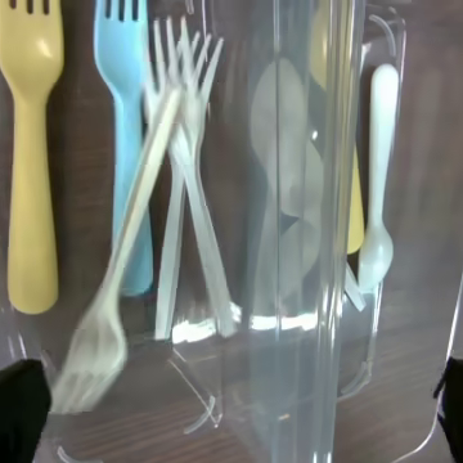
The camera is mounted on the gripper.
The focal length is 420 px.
[request] How far ahead of your fingertips is the narrow handle seen at (31, 252), counting only the way the gripper faces? Measure in m. Roughly is fine.
[reply] 0.10
[request] How far ahead of your fingertips is the white spoon seen at (377, 248), counting only the way the gripper faces? Measure in m. Roughly is fine.
[reply] 0.20
[request] The narrow handle seen at (31, 252), left of the hand or right of it?
[reply] left
[request] Right or left: which way to slide the gripper toward the white spoon seen at (377, 248)?
[reply] right
